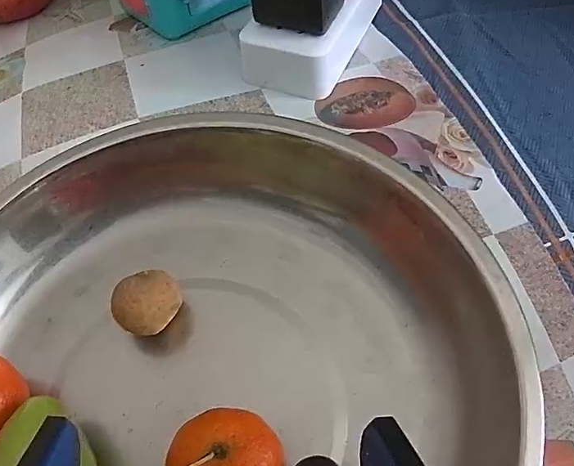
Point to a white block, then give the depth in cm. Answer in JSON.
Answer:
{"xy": [298, 58], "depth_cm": 23.7}

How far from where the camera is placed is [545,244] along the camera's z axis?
0.671 ft

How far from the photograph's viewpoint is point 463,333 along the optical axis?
0.165m

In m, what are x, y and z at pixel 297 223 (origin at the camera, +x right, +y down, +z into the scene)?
(0.004, -0.004, 0.205)

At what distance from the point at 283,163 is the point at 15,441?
14.3 cm

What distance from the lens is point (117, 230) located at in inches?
8.21

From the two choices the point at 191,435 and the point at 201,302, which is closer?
the point at 191,435

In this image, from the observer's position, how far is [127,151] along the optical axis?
201 mm

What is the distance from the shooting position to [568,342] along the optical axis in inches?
7.01

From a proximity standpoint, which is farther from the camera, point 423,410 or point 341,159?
point 341,159

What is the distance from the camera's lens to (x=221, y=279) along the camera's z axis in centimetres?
19.9

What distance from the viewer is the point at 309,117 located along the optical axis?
248mm

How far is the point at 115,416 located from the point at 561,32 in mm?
357

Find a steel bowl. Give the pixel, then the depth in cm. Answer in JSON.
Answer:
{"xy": [424, 239], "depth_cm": 17.9}

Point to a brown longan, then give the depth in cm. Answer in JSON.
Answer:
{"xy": [144, 301], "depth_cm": 17.1}

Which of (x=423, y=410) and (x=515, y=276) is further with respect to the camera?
(x=515, y=276)

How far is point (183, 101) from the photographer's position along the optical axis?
0.846 feet

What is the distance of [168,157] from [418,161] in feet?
0.374

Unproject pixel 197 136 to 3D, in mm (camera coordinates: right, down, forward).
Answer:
(-36, -40, 202)

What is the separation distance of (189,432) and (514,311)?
0.111 m
